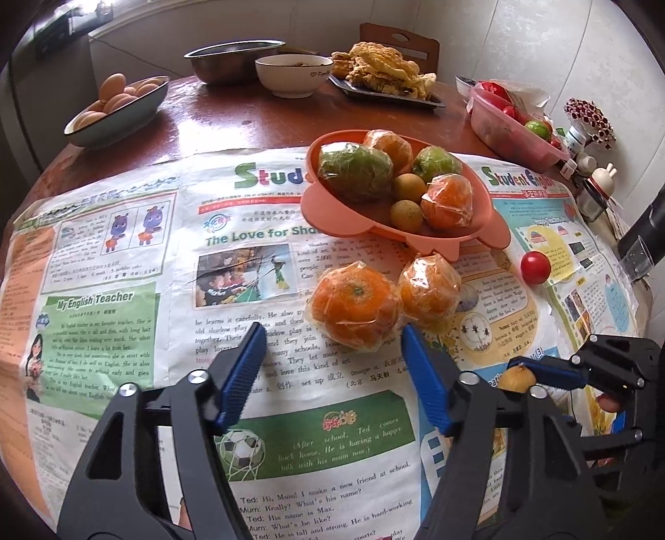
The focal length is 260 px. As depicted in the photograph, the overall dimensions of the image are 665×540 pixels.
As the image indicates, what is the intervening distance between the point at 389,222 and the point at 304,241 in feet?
0.199

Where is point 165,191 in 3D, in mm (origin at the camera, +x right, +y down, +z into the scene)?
(-135, -61, 170)

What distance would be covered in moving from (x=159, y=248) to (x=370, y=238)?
14.5 centimetres

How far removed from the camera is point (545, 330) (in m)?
0.146

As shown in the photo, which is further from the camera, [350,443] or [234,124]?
[234,124]

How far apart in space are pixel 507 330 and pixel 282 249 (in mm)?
163

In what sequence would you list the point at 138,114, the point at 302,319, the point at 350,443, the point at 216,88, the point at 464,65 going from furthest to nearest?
the point at 464,65 > the point at 216,88 > the point at 138,114 > the point at 302,319 > the point at 350,443

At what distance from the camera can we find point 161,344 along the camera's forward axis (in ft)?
0.369

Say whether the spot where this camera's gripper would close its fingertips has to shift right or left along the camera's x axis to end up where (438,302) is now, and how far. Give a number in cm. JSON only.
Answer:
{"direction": "right", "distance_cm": 5.3}

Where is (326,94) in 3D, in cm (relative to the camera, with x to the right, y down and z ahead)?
(-0.8, -26.7, 33.6)

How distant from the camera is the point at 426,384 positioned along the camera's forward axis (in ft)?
0.271

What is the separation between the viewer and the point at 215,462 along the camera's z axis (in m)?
0.043

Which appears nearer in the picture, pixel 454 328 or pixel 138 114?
pixel 454 328

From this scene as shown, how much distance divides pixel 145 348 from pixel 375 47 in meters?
0.517

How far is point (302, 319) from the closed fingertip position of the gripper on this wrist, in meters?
0.017

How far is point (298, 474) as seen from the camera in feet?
0.291

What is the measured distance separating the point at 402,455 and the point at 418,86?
1.602ft

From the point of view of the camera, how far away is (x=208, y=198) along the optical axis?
0.556ft

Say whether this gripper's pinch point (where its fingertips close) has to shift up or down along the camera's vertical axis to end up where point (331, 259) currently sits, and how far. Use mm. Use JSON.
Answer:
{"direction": "up", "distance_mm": 39}

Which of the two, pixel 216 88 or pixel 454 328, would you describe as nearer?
pixel 454 328

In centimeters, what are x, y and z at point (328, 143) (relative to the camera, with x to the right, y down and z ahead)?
(-0.3, -10.0, 19.2)

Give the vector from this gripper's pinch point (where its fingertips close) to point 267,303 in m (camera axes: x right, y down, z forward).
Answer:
(-0.035, -0.015, 0.006)

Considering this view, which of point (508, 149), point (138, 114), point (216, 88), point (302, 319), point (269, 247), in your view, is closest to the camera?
point (302, 319)

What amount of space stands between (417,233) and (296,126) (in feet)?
0.611

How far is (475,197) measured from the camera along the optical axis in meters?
0.194

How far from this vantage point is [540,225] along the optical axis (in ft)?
0.740

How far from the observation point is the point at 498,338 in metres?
0.141
